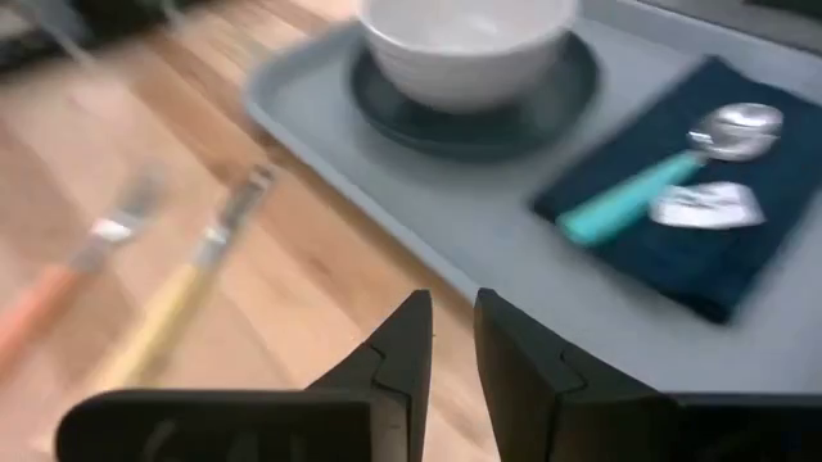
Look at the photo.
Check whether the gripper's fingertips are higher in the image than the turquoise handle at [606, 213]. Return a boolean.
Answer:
False.
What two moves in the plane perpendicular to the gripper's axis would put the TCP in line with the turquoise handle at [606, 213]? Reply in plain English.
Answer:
The in-plane displacement from the gripper axis to the turquoise handle at [606, 213] amounts to 10.4 cm to the right and 2.1 cm down.
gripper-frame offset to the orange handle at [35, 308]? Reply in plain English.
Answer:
In the end effector's own frame, reaching the orange handle at [35, 308] takes a move of 24.0 cm to the left, 7.6 cm down and 12.3 cm forward.
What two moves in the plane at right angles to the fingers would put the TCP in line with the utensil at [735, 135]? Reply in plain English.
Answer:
Move the gripper 21.4 cm to the right and 1.8 cm up.
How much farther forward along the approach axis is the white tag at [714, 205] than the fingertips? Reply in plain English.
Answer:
Looks like 15.1 cm.
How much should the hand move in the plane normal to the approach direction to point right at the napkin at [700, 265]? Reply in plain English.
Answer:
Aligning the claw with the napkin at [700, 265] in the gripper frame takes 15.1 cm to the right and 4.3 cm down.
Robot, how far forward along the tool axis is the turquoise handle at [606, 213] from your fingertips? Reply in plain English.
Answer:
Approx. 14.0 cm.
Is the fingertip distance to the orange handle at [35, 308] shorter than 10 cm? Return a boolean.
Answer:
false
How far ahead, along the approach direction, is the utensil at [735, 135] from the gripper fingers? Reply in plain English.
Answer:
20.0 cm or so.
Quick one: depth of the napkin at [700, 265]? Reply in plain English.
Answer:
The camera is 23.4 cm from the napkin at [700, 265].
